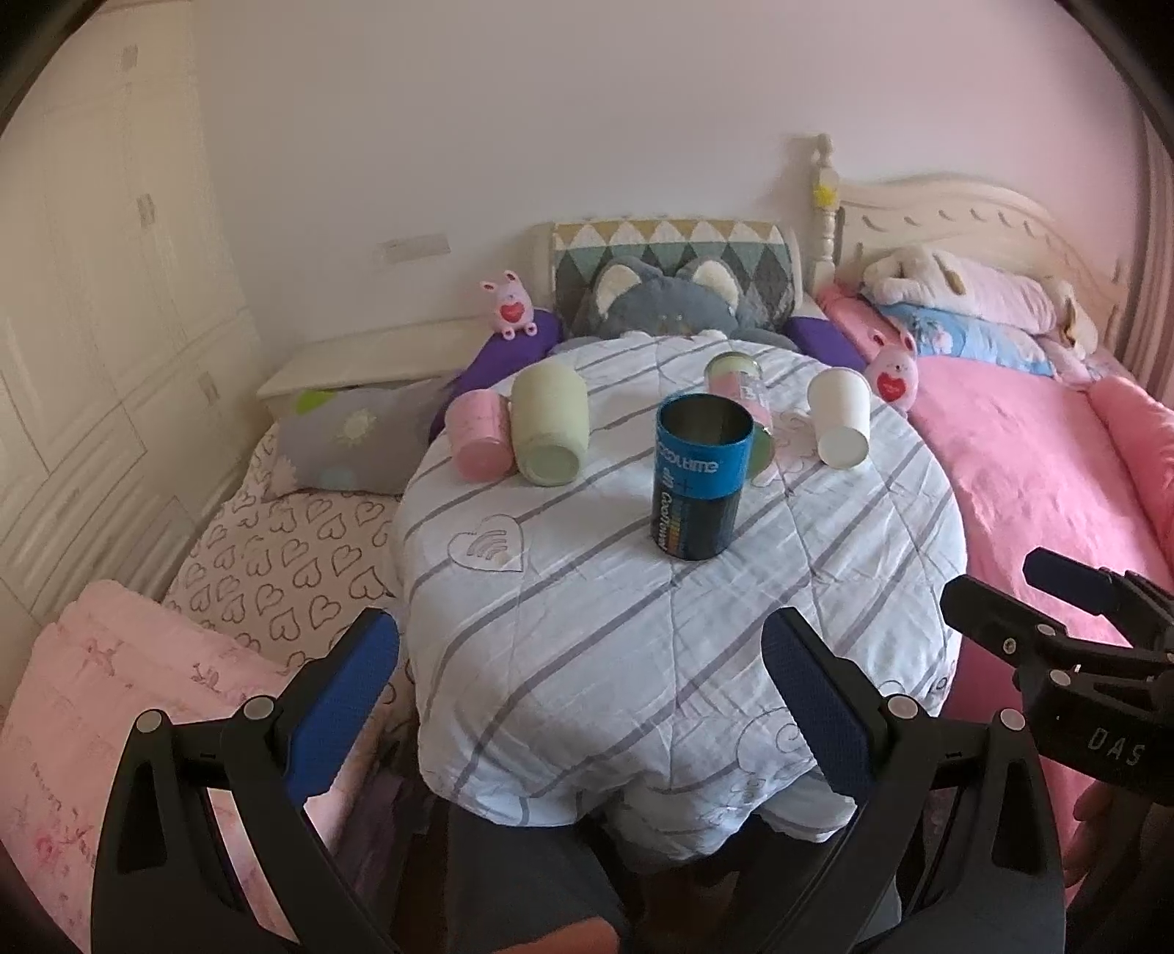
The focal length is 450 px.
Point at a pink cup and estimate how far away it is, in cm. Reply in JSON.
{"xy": [478, 433], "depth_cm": 39.9}
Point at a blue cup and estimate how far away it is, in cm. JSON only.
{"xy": [701, 484], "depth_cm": 28.3}
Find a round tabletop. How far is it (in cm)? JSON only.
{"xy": [588, 624], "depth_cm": 29.8}
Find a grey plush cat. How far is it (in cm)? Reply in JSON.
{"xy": [661, 301], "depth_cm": 102.0}
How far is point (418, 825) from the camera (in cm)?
69.2
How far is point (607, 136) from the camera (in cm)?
104.0
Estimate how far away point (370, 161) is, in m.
1.146
